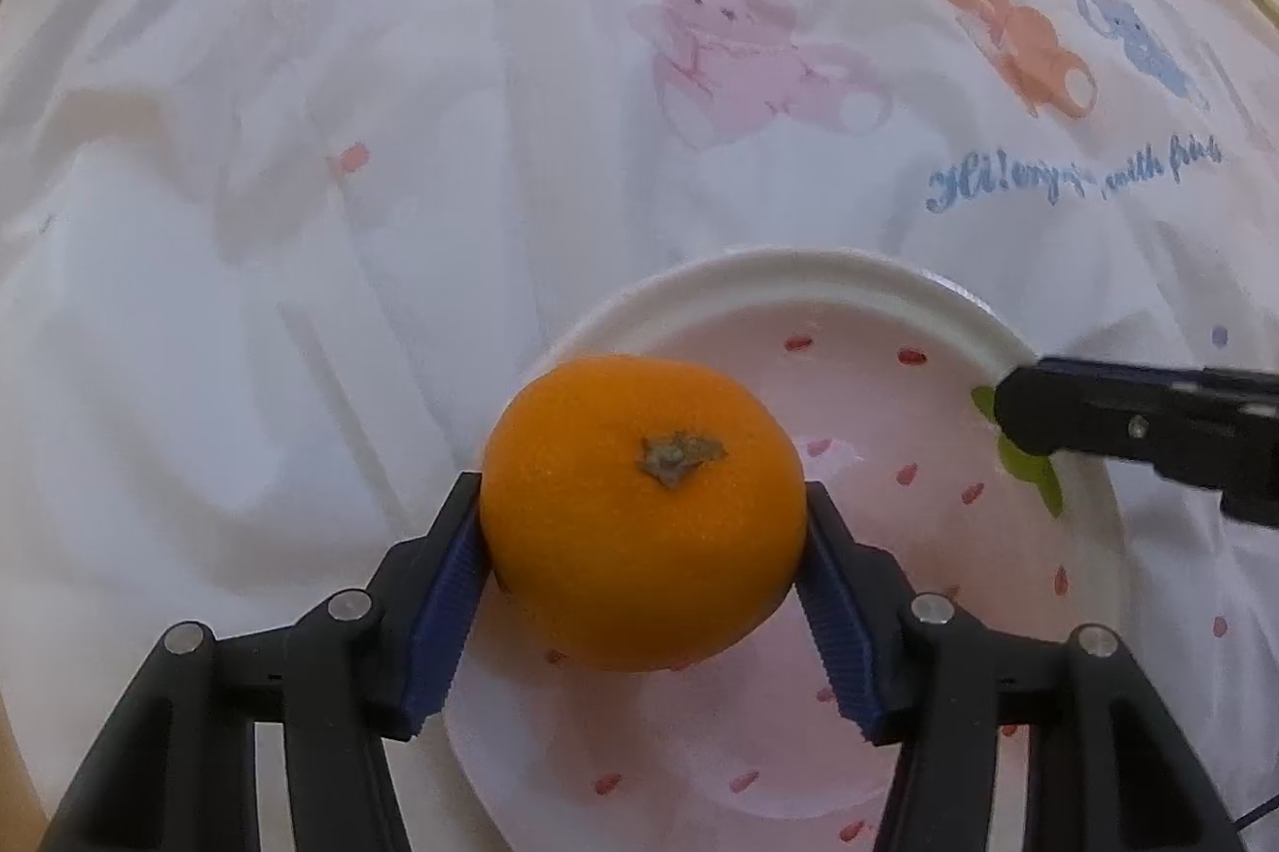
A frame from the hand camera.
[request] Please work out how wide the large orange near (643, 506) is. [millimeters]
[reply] 54 mm.
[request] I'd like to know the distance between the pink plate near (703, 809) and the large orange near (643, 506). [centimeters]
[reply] 10 cm.
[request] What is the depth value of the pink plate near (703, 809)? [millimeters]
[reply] 118 mm.
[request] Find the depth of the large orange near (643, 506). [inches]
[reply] 3 in.
